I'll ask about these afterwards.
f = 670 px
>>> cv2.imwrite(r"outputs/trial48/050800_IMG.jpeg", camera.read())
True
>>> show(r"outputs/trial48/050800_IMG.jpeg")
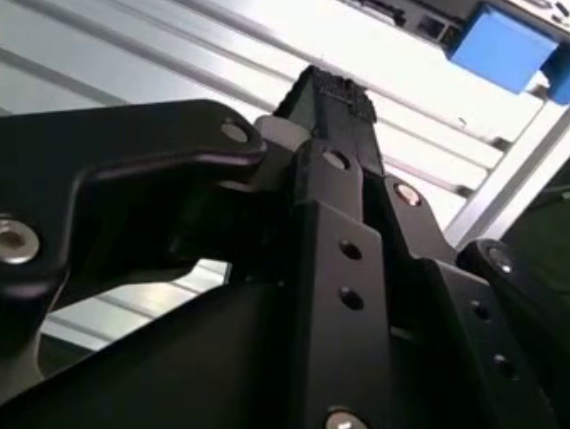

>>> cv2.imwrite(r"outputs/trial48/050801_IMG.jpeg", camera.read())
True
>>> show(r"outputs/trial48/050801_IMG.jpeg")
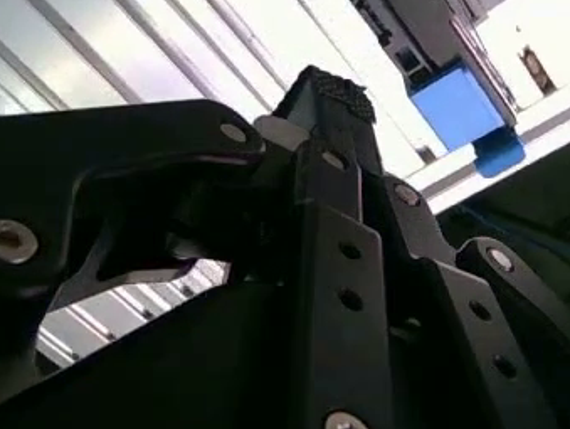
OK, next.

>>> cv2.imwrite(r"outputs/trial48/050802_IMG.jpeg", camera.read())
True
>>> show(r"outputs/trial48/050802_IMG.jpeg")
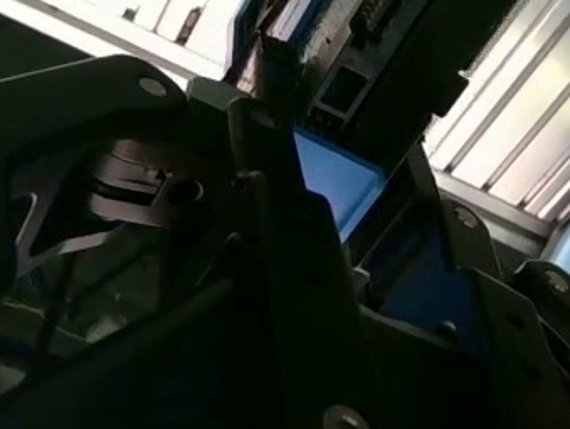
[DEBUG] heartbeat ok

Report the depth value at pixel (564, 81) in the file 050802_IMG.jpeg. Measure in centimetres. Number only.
49.9
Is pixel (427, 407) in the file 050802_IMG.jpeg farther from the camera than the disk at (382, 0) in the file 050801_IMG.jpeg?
no
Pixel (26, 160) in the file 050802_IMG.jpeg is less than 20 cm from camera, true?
yes
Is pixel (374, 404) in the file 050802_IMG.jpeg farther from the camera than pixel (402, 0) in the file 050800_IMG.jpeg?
no
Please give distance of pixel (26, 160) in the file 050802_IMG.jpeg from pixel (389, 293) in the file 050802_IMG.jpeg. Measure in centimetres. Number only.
7.3
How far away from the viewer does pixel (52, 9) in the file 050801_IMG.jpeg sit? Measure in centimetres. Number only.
35.9
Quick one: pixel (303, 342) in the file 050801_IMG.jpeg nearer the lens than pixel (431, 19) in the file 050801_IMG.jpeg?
yes
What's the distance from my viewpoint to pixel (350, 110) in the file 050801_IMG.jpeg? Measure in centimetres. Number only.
15.8
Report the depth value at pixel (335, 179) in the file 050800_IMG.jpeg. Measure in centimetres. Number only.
12.0
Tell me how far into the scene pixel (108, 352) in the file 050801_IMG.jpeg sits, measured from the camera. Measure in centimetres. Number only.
7.5
